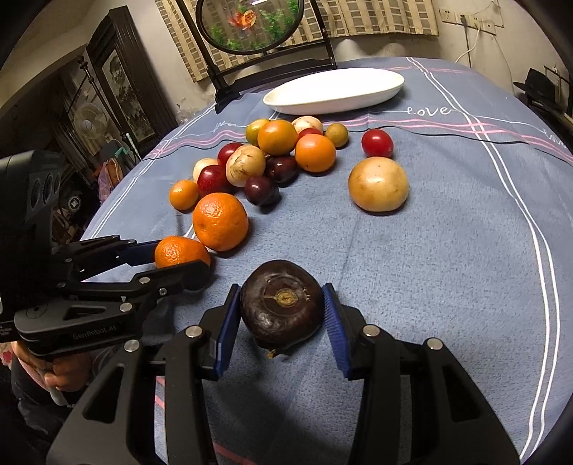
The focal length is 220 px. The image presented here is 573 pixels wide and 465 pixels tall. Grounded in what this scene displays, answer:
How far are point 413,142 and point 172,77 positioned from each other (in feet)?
5.730

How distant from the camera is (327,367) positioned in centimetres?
9.3

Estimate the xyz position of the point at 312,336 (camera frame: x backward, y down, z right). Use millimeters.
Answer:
(-108, 55, 15)

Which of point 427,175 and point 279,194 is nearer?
point 427,175

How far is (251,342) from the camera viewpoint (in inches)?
4.56

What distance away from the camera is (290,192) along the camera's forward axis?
0.652 feet

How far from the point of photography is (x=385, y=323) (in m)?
0.100

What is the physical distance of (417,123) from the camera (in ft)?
0.681

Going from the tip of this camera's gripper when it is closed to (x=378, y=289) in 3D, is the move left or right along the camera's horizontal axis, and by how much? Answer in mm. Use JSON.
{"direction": "right", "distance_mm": 52}

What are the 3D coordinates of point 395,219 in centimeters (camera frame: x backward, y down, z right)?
(-14.0, -1.0, 7.8)

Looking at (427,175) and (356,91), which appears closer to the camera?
(427,175)

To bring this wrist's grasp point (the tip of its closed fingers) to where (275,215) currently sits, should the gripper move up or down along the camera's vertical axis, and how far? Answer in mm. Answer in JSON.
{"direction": "up", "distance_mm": 52}

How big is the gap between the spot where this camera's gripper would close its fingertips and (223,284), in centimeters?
5.1

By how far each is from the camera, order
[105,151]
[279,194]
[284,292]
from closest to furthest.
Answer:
[284,292]
[279,194]
[105,151]

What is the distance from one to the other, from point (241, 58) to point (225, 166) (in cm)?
123.5

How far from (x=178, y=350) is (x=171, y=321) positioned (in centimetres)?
9.8

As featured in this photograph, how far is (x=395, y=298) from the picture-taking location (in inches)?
4.19

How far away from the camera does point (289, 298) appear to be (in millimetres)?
104

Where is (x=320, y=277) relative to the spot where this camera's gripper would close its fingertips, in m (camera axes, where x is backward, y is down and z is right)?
(-0.002, -0.010, 0.021)

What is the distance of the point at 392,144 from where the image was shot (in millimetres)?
176

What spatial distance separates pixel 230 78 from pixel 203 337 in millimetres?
1500

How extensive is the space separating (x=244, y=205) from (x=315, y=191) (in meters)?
0.070

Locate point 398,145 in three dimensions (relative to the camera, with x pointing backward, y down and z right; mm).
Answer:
(-189, -90, 116)

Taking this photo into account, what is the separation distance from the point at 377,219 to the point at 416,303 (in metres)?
0.067

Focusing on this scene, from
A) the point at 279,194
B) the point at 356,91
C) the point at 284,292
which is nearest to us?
the point at 284,292

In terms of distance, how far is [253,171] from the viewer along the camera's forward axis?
19.1cm

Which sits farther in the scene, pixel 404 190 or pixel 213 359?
pixel 404 190
